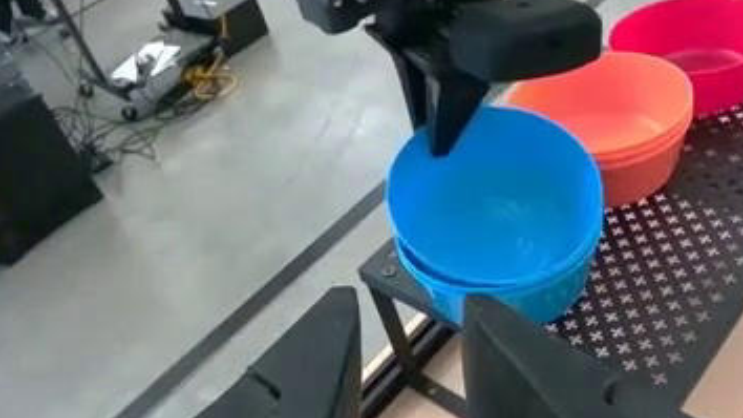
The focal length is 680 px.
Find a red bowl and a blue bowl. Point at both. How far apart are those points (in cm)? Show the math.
Red bowl: at (710, 30), depth ≈ 53.7 cm
Blue bowl: at (496, 206), depth ≈ 43.7 cm
Difference in the image plane ≈ 23.7 cm
Depth difference = 53.7 - 43.7 = 10.0 cm
Total distance = sqrt(difference in the image plane^2 + depth difference^2) = sqrt(23.7^2 + 10.0^2) = 25.7 cm
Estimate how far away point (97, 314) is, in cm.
214.6
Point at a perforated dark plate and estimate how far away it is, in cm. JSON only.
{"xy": [695, 240], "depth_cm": 40.5}
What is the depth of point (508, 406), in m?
0.082
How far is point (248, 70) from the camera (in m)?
3.236
